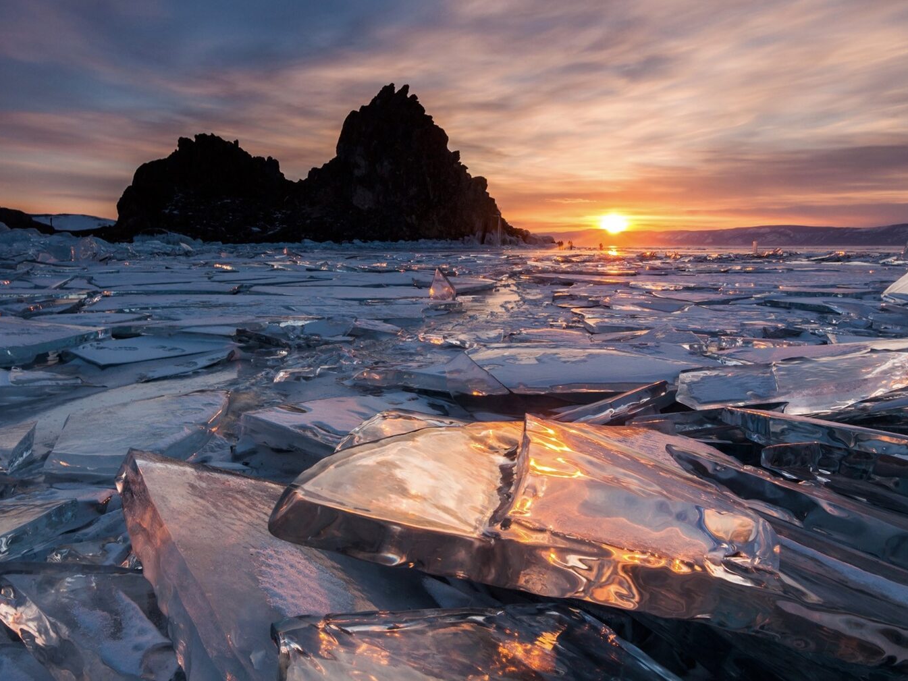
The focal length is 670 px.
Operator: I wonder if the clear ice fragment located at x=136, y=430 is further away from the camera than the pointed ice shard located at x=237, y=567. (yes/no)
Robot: Yes
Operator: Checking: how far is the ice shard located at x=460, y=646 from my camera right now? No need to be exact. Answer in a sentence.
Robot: Seen from the camera, the ice shard located at x=460, y=646 lies at a depth of 79 centimeters.
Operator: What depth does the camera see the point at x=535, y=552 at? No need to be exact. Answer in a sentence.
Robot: Looking through the camera, the point at x=535, y=552 is about 82 centimeters away.
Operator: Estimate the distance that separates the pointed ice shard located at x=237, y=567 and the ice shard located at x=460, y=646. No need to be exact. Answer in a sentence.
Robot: The estimated distance from the ice shard located at x=460, y=646 to the pointed ice shard located at x=237, y=567 is 32 centimeters.
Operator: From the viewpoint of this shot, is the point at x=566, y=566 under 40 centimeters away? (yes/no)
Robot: No
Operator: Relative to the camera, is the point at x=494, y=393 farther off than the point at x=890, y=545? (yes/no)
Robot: Yes
